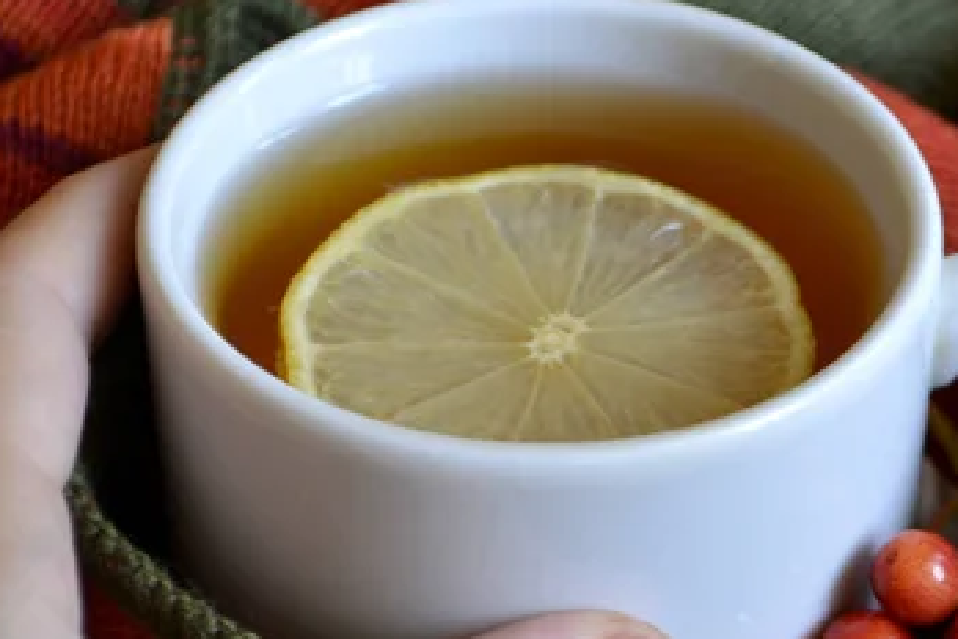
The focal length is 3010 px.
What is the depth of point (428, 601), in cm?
31.9
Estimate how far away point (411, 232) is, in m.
0.36
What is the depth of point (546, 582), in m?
0.32
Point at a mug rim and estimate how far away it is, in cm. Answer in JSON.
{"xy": [535, 450], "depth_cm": 30.6}
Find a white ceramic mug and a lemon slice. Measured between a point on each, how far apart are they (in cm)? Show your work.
White ceramic mug: pixel (571, 510), depth ≈ 30.8 cm
Lemon slice: pixel (546, 309), depth ≈ 35.6 cm
Offset in the image plane ≈ 2.3 cm
Depth offset = 35.6 - 30.8 = 4.8 cm
Straight-line distance = √(offset in the image plane² + depth offset²) = √(2.3² + 4.8²) = 5.3 cm
